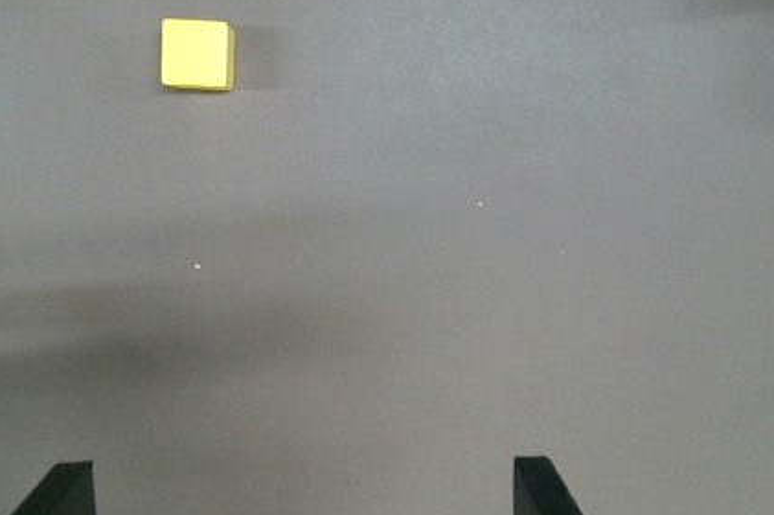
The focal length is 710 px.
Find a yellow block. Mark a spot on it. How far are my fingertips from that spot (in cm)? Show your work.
Where the fingertips would meet: pixel (305, 471), depth ~ 16.4 cm
Yellow block: pixel (197, 45), depth ~ 53.9 cm
Ahead = object depth - fingertip depth = 53.9 - 16.4 = 37.5 cm
Right of the fingertips ~ -10.6 cm
Down from the fingertips ~ -18.7 cm
Straight-line distance = sqrt(ahead**2 + right**2 + down**2) = sqrt(37.5**2 + (-10.6)**2 + (-18.7)**2) = 43.2 cm
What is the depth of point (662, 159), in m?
0.59
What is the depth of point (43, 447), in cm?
63.7
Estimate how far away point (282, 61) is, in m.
0.59
